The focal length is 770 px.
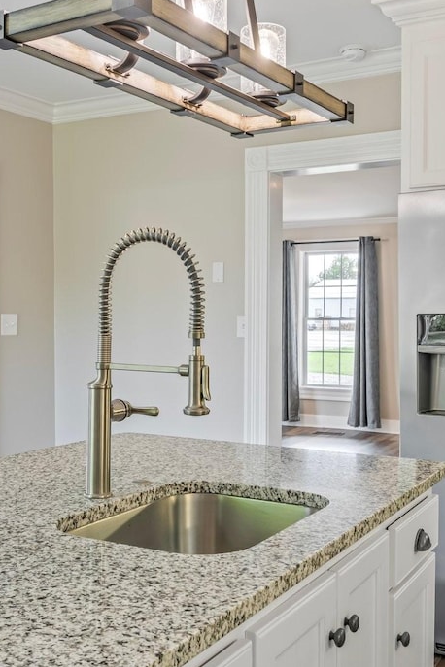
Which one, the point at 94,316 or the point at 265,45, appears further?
the point at 94,316

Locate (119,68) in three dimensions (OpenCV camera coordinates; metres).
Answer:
(-0.22, -0.56, 1.63)

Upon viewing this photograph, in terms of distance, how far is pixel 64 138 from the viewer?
483 centimetres

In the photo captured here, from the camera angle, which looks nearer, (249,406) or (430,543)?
(430,543)

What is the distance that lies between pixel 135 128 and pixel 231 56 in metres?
3.20

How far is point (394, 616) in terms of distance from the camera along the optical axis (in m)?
1.72

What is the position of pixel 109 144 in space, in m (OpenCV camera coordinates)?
(-0.69, -1.15, 4.65)

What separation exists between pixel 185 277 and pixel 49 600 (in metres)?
3.43

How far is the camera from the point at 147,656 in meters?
0.86

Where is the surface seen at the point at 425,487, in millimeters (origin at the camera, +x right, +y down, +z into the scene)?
(483, 368, 1849)

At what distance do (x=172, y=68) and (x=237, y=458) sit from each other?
3.37ft

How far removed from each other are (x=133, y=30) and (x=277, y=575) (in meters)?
1.00

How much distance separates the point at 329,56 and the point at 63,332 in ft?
7.63

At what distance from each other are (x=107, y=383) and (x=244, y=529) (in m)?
0.47

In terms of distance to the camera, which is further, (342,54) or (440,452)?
(342,54)

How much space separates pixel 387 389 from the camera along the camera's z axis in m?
9.17

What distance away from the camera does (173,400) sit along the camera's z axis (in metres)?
4.46

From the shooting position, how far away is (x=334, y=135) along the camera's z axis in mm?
3871

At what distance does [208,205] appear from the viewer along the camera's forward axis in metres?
4.30

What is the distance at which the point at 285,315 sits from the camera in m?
9.39

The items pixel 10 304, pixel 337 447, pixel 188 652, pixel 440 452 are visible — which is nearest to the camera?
pixel 188 652

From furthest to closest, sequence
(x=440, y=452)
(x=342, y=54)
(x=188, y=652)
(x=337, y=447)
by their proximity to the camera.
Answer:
1. (x=337, y=447)
2. (x=342, y=54)
3. (x=440, y=452)
4. (x=188, y=652)

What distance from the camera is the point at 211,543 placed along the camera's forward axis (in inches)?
71.3
